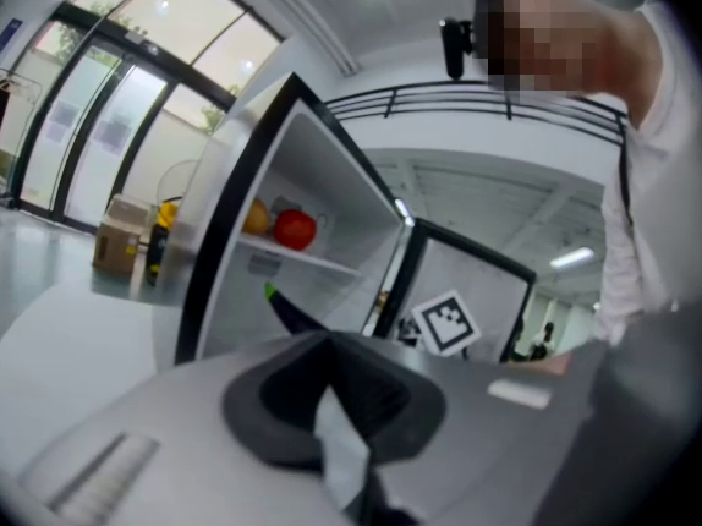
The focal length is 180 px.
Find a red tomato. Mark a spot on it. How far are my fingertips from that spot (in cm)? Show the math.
Where the fingertips would meet: at (338, 324), depth ≈ 11.0 cm
Red tomato: at (295, 229), depth ≈ 31.0 cm
Forward = object depth - fingertip depth = 31.0 - 11.0 = 20.0 cm
Right of the fingertips ≈ -5.9 cm
Down from the fingertips ≈ -7.2 cm
Distance = √(forward² + right² + down²) = √(20.0² + (-5.9)² + (-7.2)²) = 22.1 cm
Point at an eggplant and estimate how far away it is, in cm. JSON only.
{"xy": [297, 322], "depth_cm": 24.1}
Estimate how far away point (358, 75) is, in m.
2.930
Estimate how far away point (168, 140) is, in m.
1.913
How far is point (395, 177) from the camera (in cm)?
279.9
